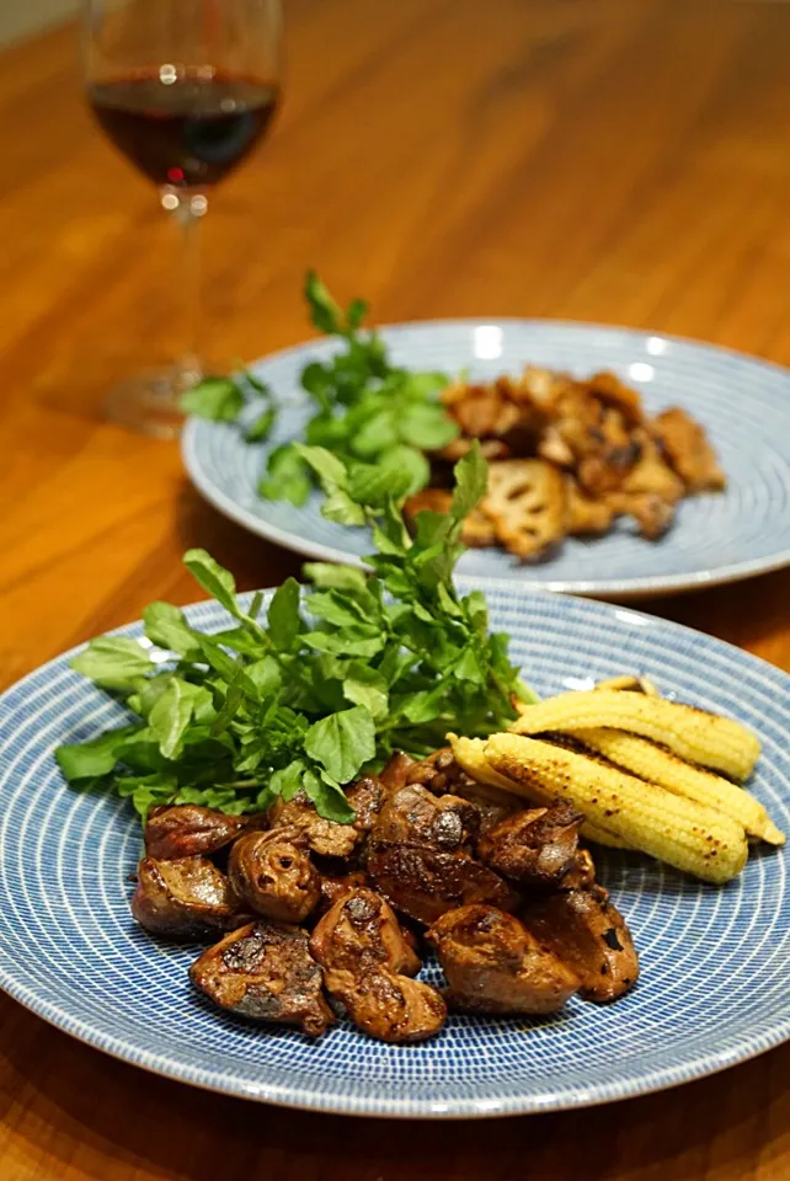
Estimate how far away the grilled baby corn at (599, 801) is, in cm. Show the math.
Endpoints: (484, 749), (746, 862)
Physical size ≈ 7.8 cm
Size in the image = √((746 - 484)² + (862 - 749)²) = 285 px
Focal length ≈ 2360 px
Distance from the camera = focal length · physical size / size in the image = 2360 · 7.8 / 285 = 64.6 cm
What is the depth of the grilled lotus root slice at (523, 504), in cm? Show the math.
Endpoints: (523, 459), (524, 561)
Physical size ≈ 3.7 cm
Size in the image = √((524 - 523)² + (561 - 459)²) = 102 px
Distance from the camera = focal length · physical size / size in the image = 2360 · 3.7 / 102 = 85.6 cm
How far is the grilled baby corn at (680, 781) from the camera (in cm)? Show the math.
Endpoints: (580, 730), (784, 839)
Physical size ≈ 6.5 cm
Size in the image = √((784 - 580)² + (839 - 730)²) = 231 px
Distance from the camera = focal length · physical size / size in the image = 2360 · 6.5 / 231 = 66.4 cm
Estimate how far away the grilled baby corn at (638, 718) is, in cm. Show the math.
Endpoints: (524, 707), (758, 757)
Physical size ≈ 6.9 cm
Size in the image = √((758 - 524)² + (757 - 707)²) = 239 px
Distance from the camera = focal length · physical size / size in the image = 2360 · 6.9 / 239 = 68.1 cm
